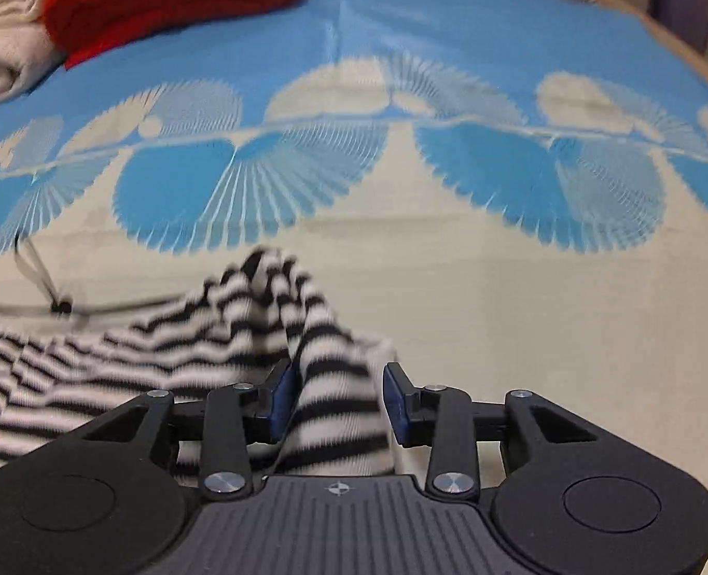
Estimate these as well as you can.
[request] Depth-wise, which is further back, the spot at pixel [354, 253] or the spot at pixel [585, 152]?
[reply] spot at pixel [585, 152]
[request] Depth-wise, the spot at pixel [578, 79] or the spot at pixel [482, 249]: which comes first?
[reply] spot at pixel [482, 249]
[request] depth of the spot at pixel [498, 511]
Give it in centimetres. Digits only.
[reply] 5
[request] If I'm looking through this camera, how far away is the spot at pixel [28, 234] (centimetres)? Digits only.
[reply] 30
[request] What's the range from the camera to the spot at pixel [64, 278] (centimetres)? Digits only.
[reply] 26
